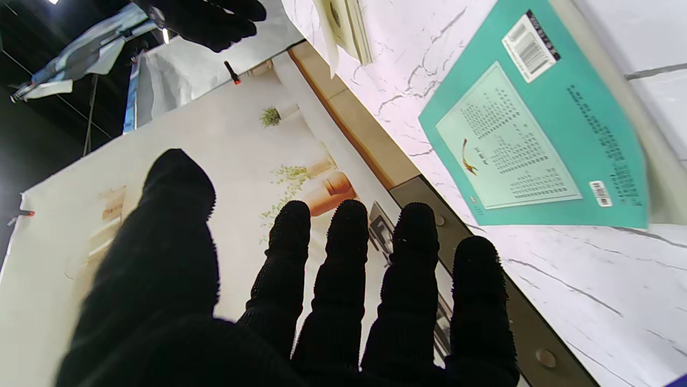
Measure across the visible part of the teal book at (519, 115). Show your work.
Actual size ~ 14.0 cm
Opposite edges: (472, 38), (585, 224)
Apparent size = sqrt((585 - 472)**2 + (224 - 38)**2) = 218 px
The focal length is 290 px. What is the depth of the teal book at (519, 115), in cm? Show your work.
Depth = focal length * actual size / apparent size = 290 * 14.0 / 218 = 18.6 cm
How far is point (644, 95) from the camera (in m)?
0.126
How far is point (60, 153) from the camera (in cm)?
327.8
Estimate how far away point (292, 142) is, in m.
0.836
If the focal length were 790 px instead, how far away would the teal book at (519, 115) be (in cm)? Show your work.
Depth = focal length * actual size / apparent size = 790 * 14.0 / 218 = 50.7 cm
